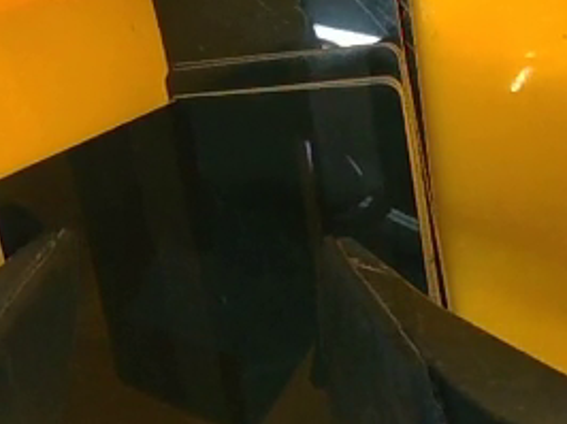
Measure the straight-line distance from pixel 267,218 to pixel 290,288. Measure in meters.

Around 0.016 meters.

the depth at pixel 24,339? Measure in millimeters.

Around 107 millimeters.

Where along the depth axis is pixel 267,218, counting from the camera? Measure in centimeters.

Around 17.8 centimeters.

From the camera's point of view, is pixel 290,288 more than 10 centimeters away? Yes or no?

Yes.

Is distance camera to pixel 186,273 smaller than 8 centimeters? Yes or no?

No.

